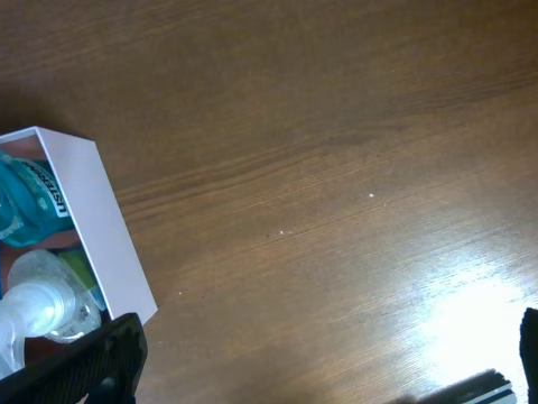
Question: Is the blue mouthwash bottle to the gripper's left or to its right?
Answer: left

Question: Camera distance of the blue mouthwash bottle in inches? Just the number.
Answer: 9.7

